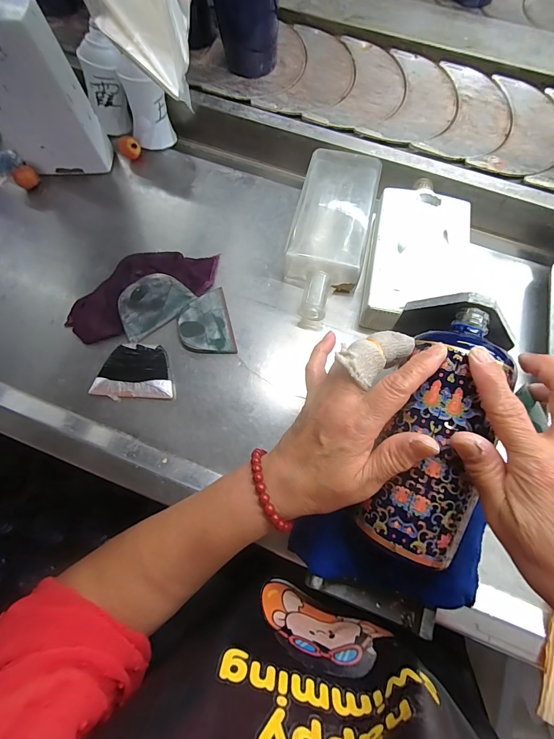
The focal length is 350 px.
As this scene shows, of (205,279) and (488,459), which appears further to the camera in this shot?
(205,279)

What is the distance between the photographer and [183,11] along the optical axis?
0.353 metres

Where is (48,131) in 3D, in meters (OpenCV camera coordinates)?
(-0.281, -0.294, 0.433)

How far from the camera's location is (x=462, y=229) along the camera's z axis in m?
0.389

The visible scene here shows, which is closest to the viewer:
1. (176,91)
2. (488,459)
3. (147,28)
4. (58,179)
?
(488,459)

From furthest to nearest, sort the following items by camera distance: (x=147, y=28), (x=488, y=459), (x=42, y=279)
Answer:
(x=42, y=279)
(x=147, y=28)
(x=488, y=459)

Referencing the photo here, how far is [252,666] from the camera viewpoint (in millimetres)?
242

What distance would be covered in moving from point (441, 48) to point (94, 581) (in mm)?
770

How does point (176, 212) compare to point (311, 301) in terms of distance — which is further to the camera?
point (176, 212)

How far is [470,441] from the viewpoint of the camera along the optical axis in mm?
210

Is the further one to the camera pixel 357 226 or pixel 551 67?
pixel 551 67

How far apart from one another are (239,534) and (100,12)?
1.344ft

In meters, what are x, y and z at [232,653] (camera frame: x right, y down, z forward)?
(-0.029, 0.191, 0.247)

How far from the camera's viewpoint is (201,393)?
386 millimetres

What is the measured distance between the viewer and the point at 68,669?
9.28 inches

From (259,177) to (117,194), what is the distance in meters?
0.197

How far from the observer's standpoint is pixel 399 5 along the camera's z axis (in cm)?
50.9

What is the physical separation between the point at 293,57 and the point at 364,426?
1.888 ft

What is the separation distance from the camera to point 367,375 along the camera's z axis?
242mm

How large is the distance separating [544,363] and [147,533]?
31.5 cm

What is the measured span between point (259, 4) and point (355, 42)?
0.160 meters

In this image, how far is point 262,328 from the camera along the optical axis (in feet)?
1.327

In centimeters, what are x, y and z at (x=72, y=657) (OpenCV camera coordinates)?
(-13.1, 18.4, 24.0)
